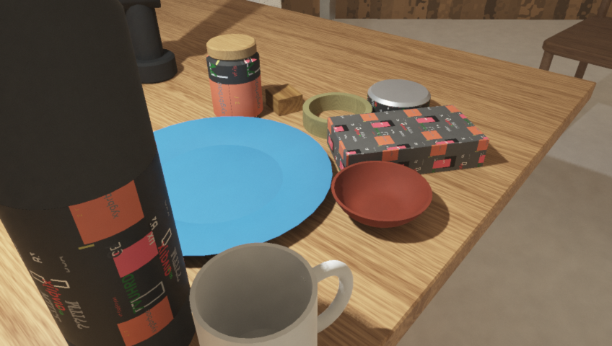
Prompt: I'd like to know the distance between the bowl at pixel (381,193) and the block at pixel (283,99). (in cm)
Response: 21.7 centimeters

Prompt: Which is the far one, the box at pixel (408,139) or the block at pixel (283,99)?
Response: the block

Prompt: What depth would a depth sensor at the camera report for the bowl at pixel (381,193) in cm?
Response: 46.4 centimeters

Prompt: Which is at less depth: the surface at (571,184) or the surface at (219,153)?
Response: the surface at (219,153)

